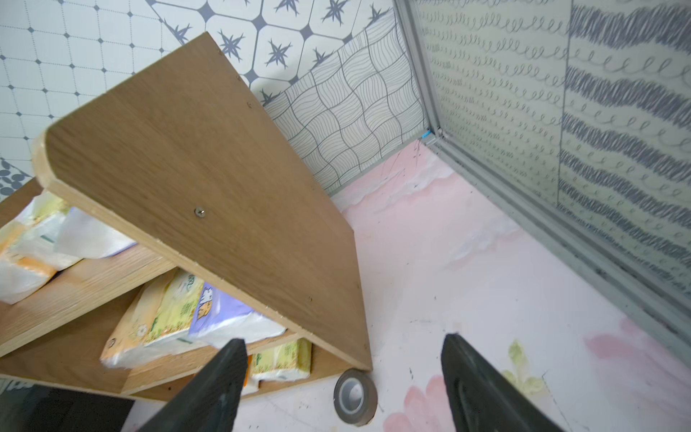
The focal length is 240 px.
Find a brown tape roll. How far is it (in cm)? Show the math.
Position in the image: (356, 390)
Endpoints: (333, 397), (377, 397)
Size in the image = 377 − 333 = 44 px
True size ≈ 6.0 cm
Depth = focal length × true size / size in the image = 240 × 6.0 / 44 = 32.7 cm
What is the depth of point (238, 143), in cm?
25.3
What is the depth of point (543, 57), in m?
0.284
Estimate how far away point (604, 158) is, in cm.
28.3
